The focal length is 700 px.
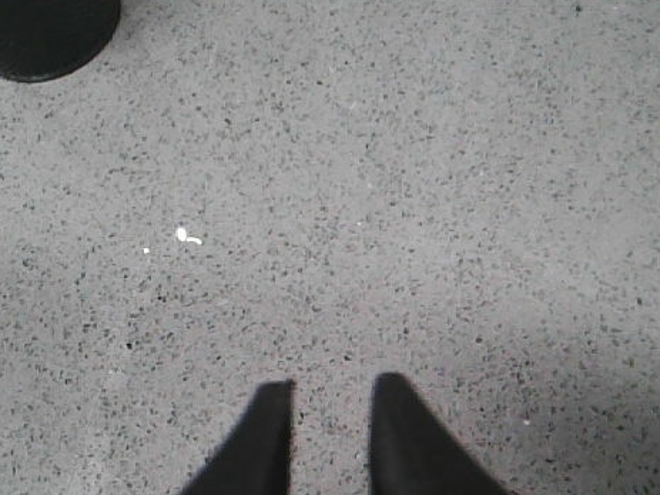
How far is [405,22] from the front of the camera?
1.172 feet

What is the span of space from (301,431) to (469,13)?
0.726 feet

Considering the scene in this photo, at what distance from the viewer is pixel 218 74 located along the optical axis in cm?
35.9

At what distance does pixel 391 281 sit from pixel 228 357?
0.255 feet

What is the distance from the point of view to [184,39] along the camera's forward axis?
370 millimetres

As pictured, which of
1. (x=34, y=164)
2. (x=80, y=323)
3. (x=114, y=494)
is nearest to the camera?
(x=114, y=494)

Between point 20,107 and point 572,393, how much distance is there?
30.1cm

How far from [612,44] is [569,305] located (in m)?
0.134

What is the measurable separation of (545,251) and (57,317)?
0.720 feet

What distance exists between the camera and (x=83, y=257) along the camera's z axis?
0.329m

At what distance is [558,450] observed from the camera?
0.273 m

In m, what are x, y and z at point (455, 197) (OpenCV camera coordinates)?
(0.057, -0.023, 0.317)

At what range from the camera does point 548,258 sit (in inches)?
11.86

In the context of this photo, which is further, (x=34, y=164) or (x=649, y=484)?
(x=34, y=164)

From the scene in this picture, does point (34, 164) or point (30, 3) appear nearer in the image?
point (30, 3)

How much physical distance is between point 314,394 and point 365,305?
0.044m

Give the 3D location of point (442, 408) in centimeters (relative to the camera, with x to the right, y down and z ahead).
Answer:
(4.6, 6.5, 28.4)

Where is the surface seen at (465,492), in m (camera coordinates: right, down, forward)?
(0.015, 0.027, 0.078)

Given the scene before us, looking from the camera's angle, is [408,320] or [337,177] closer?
[408,320]

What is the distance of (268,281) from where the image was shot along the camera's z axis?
31.3cm

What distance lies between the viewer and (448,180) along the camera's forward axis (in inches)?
12.63

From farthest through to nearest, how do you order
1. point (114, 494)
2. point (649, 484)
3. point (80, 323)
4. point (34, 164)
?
point (34, 164) > point (80, 323) > point (114, 494) > point (649, 484)

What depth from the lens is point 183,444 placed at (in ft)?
0.957
